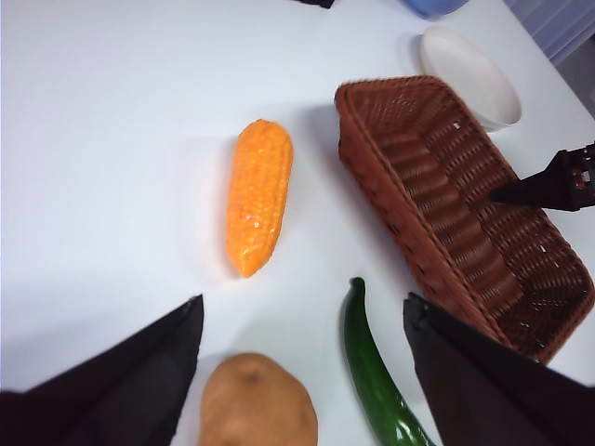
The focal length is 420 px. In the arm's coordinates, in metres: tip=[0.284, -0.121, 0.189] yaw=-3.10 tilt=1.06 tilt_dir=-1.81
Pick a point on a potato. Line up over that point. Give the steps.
Potato: pixel (258, 404)
Where the gripper would land: (199, 399)
Error right in the image ≈ 0.024 m
Error up in the image ≈ -0.005 m
Image right, in the arm's axes = (cos(yaw), sin(yaw)) = (cos(-3.10), sin(-3.10)) = (-0.999, -0.042)
Image up, in the arm's axes = (-sin(yaw), cos(yaw)) = (0.042, -0.999)
Move = error right × image right + error up × image up = 0.024 × (-0.999, -0.042) + (-0.005) × (0.042, -0.999) = (-0.024, 0.004) m
Goal = tip + move = (0.284, -0.121) + (-0.024, 0.004) = (0.260, -0.117) m
Length of the move = √((-0.024)² + 0.004²) = 0.024 m
Already lined up (within 0.02 m)? 0.024 ≥ 0.02, so no
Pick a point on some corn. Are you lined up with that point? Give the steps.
Corn: pixel (258, 195)
Where the gripper would land: (199, 399)
Error right in the image ≈ 0.020 m
Error up in the image ≈ 0.140 m
Image right, in the arm's axes = (cos(yaw), sin(yaw)) = (cos(-3.10), sin(-3.10)) = (-0.999, -0.042)
Image up, in the arm's axes = (-sin(yaw), cos(yaw)) = (0.042, -0.999)
Move = error right × image right + error up × image up = 0.020 × (-0.999, -0.042) + 0.140 × (0.042, -0.999) = (-0.014, -0.141) m
Goal = tip + move = (0.284, -0.121) + (-0.014, -0.141) = (0.270, -0.262) m
Length of the move = √((-0.014)² + (-0.141)²) = 0.142 m
Lined up (within 0.02 m)? 0.142 ≥ 0.02, so no
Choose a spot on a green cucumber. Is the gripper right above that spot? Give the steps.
Green cucumber: pixel (376, 381)
Where the gripper would land: (199, 399)
Error right in the image ≈ 0.125 m
Error up in the image ≈ 0.029 m
Image right, in the arm's axes = (cos(yaw), sin(yaw)) = (cos(-3.10), sin(-3.10)) = (-0.999, -0.042)
Image up, in the arm's axes = (-sin(yaw), cos(yaw)) = (0.042, -0.999)
Move = error right × image right + error up × image up = 0.125 × (-0.999, -0.042) + 0.029 × (0.042, -0.999) = (-0.124, -0.034) m
Goal = tip + move = (0.284, -0.121) + (-0.124, -0.034) = (0.160, -0.155) m
Length of the move = √((-0.124)² + (-0.034)²) = 0.129 m
Lined up (within 0.02 m)? 0.129 ≥ 0.02, so no
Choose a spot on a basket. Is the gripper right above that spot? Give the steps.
Basket: pixel (437, 214)
Where the gripper would land: (199, 399)
Error right in the image ≈ 0.222 m
Error up in the image ≈ 0.209 m
Image right, in the arm's axes = (cos(yaw), sin(yaw)) = (cos(-3.10), sin(-3.10)) = (-0.999, -0.042)
Image up, in the arm's axes = (-sin(yaw), cos(yaw)) = (0.042, -0.999)
Move = error right × image right + error up × image up = 0.222 × (-0.999, -0.042) + 0.209 × (0.042, -0.999) = (-0.213, -0.218) m
Goal = tip + move = (0.284, -0.121) + (-0.213, -0.218) = (0.071, -0.339) m
Length of the move = √((-0.213)² + (-0.218)²) = 0.305 m
Lined up (within 0.02 m)? 0.305 ≥ 0.02, so no
